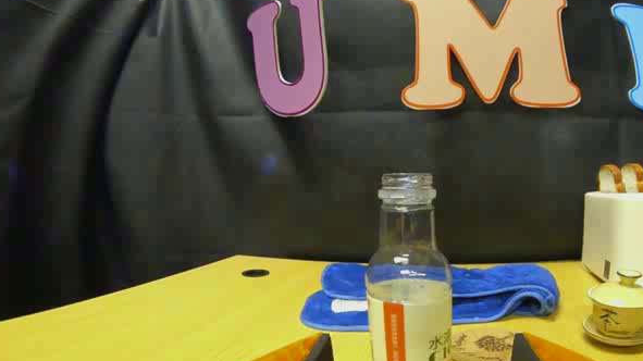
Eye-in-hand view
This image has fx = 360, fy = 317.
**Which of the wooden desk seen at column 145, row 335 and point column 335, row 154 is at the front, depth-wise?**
It's the wooden desk seen at column 145, row 335.

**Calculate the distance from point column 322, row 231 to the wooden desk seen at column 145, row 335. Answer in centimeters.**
It's about 47 cm.

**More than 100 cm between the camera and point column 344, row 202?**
no

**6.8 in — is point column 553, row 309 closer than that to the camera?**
no

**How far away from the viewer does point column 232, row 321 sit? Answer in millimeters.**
It's about 449 mm away.

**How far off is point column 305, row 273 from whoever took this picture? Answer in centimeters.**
It's roughly 69 cm from the lens.

